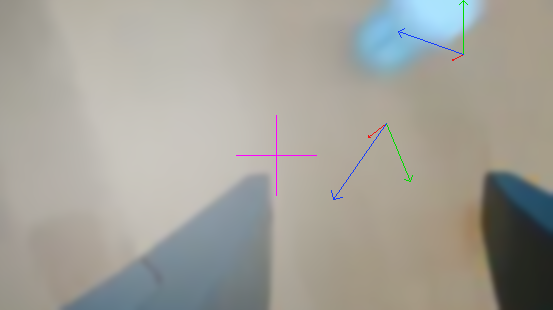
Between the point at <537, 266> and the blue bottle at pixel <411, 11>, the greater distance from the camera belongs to the blue bottle at pixel <411, 11>.
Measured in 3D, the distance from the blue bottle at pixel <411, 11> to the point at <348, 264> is 98 mm.
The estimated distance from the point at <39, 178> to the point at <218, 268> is 319 mm.
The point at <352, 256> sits 241 mm from the camera.
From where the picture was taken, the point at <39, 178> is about 368 mm away.
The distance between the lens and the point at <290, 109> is 243 mm.
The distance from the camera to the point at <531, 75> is 258 mm.
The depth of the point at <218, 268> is 73 mm.
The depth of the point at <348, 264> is 240 mm.
